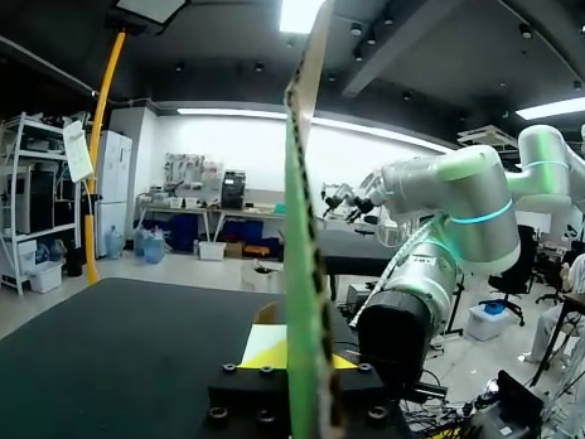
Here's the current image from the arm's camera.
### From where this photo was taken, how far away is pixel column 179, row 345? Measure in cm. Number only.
39.0

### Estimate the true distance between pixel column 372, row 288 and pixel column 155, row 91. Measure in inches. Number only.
194.1

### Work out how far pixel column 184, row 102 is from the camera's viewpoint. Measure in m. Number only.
4.296

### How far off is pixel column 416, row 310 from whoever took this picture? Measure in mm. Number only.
205

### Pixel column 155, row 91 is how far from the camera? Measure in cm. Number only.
417.8

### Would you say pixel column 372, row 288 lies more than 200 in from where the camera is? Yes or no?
no

